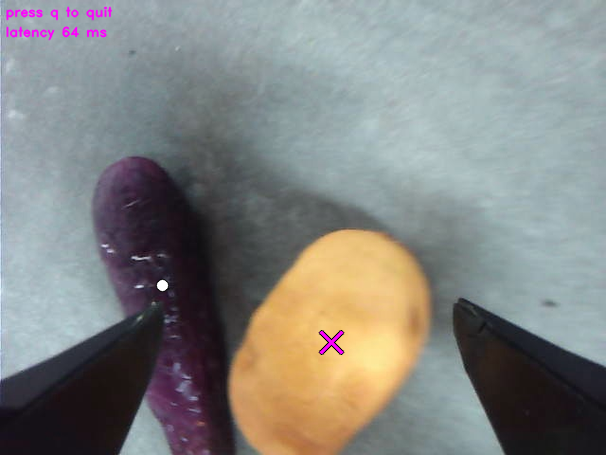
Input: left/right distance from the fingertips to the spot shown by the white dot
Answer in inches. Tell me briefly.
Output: Around 2.6 in to the left.
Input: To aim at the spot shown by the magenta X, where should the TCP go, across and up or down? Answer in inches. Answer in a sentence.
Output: Slide 0.3 in to the right and 0.6 in down.
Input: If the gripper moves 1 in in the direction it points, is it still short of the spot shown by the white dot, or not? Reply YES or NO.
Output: YES.
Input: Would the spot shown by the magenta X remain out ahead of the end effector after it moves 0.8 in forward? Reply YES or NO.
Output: NO.
